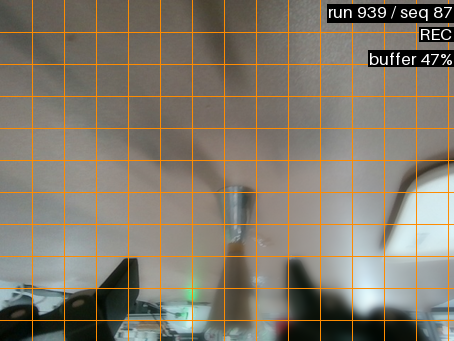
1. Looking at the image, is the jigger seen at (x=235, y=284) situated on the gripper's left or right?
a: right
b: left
a
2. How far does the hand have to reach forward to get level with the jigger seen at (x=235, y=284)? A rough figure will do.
4 cm
